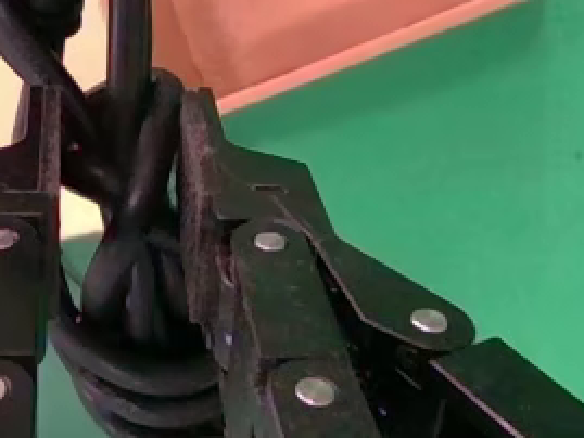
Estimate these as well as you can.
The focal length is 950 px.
(1) Find the real distance, not the image one, between point [77, 165] and point [233, 40]. No need to be exact.
Solution: 0.32 metres
(2) Work out how far point [361, 191] is from point [552, 9]. No need to be exact.
Solution: 0.12 metres
(3) What is the depth value of point [77, 165]? No need to be exact.
Solution: 0.16 metres
(4) How much distance lies between point [572, 265] and point [450, 263], point to point? No need to be exact.
Solution: 0.05 metres
(5) Point [361, 191] is how far from the camera? No need to be exact.
Solution: 0.48 metres
(6) How far does the camera sit from point [450, 263]? No need to be exact.
Solution: 0.48 metres
